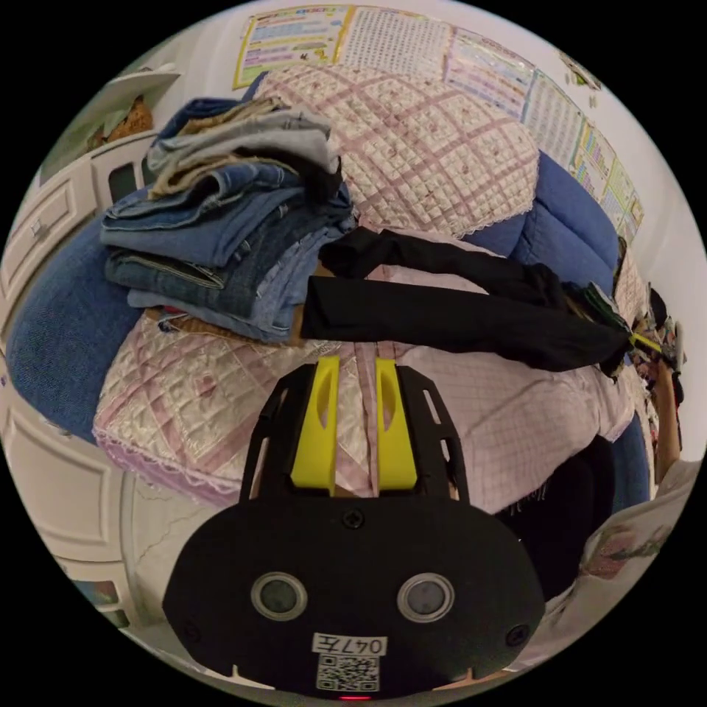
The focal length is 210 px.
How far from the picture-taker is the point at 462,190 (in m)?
0.47

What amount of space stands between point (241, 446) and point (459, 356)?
37.7cm

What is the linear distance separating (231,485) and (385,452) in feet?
0.81

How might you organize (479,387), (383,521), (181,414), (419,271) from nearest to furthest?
(383,521), (181,414), (479,387), (419,271)

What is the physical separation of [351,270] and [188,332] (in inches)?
13.23

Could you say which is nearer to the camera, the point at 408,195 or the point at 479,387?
the point at 479,387

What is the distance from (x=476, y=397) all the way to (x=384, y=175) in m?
0.62

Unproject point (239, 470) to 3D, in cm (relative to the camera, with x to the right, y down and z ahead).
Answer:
(-14.6, 13.6, 21.2)

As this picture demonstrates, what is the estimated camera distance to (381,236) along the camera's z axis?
0.46 m

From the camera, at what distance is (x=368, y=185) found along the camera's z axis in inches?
18.55

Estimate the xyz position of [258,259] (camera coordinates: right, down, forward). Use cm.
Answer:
(-12.2, -12.5, 22.3)

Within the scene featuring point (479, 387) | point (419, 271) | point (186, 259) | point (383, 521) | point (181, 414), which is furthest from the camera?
point (419, 271)

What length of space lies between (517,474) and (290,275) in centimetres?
48.5

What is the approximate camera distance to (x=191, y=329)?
0.28m

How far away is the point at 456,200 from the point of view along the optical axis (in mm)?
493

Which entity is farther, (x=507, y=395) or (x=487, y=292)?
(x=487, y=292)

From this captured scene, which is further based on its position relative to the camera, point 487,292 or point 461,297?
point 487,292

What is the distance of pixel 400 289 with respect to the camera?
33.6 cm

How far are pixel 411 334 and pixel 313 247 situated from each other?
0.26m

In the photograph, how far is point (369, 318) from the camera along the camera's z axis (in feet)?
1.05

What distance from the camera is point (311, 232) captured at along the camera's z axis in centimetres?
33.0

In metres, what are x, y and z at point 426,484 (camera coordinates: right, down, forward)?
(0.023, 0.041, 0.059)

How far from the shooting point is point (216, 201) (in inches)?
5.28
